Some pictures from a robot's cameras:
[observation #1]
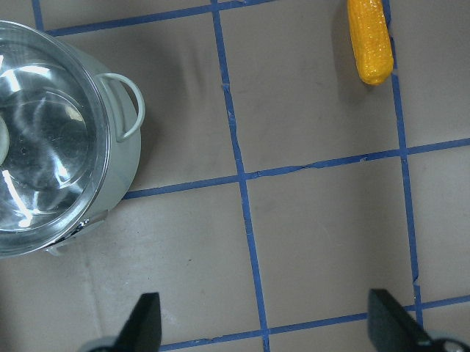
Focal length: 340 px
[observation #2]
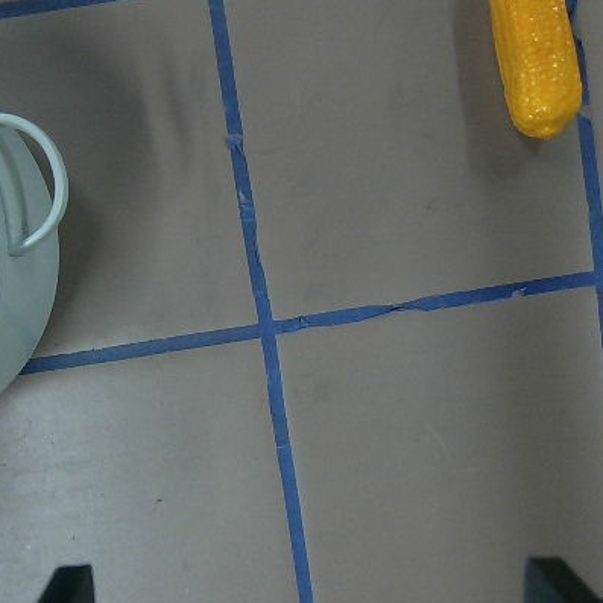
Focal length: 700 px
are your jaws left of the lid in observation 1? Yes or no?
No

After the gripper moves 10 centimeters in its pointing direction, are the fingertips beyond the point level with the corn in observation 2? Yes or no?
No

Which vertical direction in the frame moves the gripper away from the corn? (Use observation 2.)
Down

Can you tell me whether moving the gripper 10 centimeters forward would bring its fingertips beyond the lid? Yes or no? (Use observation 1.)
No

